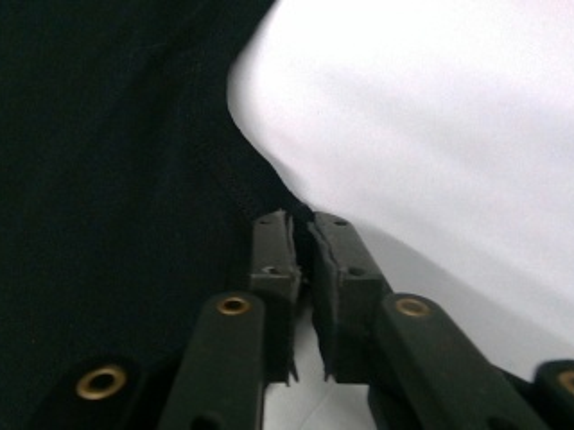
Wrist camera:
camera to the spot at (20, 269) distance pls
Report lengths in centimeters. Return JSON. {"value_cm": 10.9}
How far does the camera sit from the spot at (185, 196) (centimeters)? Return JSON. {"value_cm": 11.1}
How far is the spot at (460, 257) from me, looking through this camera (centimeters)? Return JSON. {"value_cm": 11.1}
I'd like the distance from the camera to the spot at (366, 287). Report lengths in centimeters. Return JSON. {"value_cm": 7.5}
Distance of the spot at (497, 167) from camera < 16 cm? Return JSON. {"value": true}
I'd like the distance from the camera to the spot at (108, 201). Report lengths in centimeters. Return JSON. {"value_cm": 11.4}
